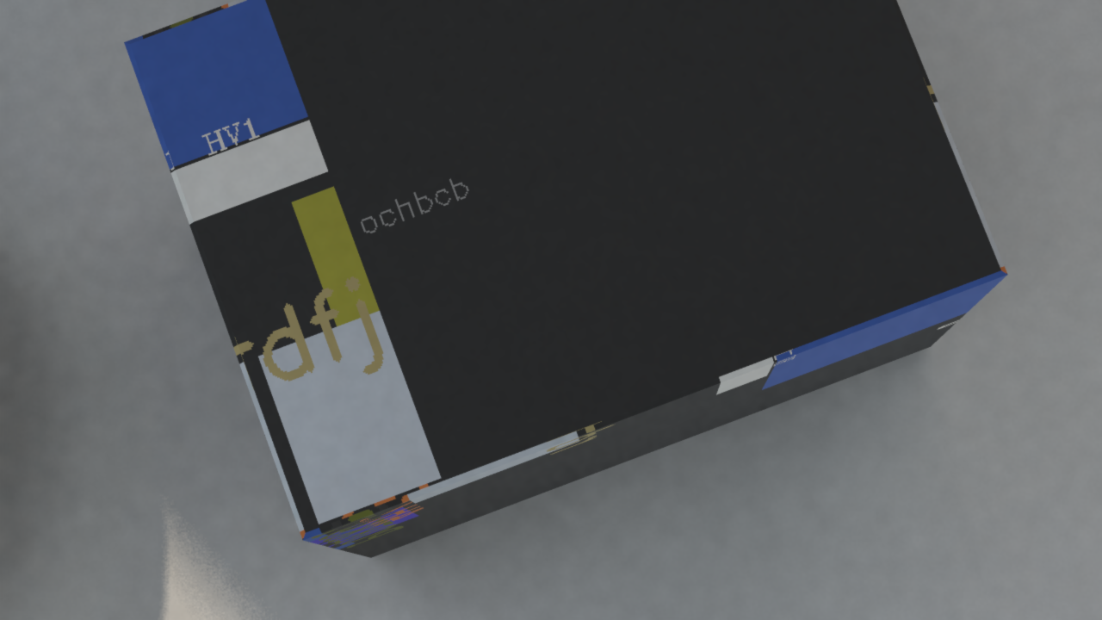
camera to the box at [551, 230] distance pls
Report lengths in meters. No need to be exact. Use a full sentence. From where the picture was taken, the box at [551, 230] is about 0.35 m away.
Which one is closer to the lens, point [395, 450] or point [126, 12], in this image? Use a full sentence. Of point [395, 450] and point [126, 12], the shallower in depth is point [395, 450].
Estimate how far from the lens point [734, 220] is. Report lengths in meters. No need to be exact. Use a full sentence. Seen from the camera, point [734, 220] lies at a depth of 0.35 m.
